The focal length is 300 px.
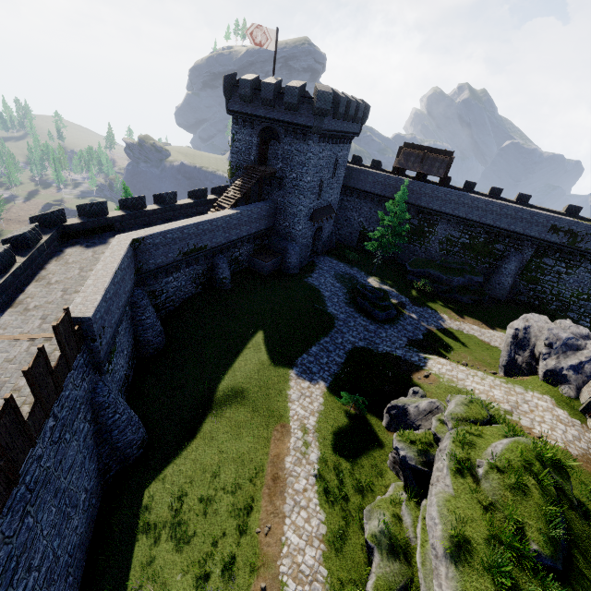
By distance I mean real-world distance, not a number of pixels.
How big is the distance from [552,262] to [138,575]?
4350cm

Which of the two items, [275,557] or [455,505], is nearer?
[455,505]

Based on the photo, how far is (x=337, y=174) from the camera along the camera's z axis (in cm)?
3447

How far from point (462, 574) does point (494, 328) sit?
86.3ft

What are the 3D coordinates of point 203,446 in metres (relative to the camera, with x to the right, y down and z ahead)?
(-5.20, 8.55, 16.73)

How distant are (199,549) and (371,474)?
832cm

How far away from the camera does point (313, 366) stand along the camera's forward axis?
20828 millimetres

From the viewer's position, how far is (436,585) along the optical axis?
890cm

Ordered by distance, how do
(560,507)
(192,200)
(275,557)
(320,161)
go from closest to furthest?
(560,507)
(275,557)
(192,200)
(320,161)

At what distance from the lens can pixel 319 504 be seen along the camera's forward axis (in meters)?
13.4

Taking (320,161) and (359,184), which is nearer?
(320,161)

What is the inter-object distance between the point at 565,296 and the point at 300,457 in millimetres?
36418

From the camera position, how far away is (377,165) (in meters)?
41.7

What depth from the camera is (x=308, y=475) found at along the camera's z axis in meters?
14.5

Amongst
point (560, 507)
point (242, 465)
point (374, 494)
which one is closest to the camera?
point (560, 507)

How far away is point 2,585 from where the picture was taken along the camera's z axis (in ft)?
24.4

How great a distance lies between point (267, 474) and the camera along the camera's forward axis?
14.9m

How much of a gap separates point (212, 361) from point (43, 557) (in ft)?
41.1

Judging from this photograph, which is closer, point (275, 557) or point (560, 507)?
point (560, 507)

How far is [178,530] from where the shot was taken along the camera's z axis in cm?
1325

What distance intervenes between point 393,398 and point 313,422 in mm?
5508

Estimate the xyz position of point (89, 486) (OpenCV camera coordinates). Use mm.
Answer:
(-9096, 8404, 13023)

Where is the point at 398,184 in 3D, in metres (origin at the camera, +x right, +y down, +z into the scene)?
(12.99, -14.04, 37.28)
